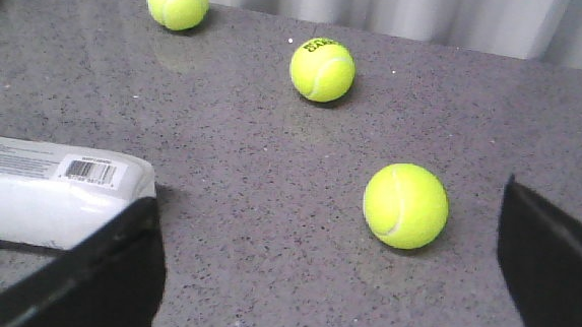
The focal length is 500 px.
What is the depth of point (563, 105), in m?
0.59
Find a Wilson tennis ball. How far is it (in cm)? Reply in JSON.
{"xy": [321, 68], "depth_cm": 50.3}
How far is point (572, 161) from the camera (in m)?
0.52
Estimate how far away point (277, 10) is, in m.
0.70
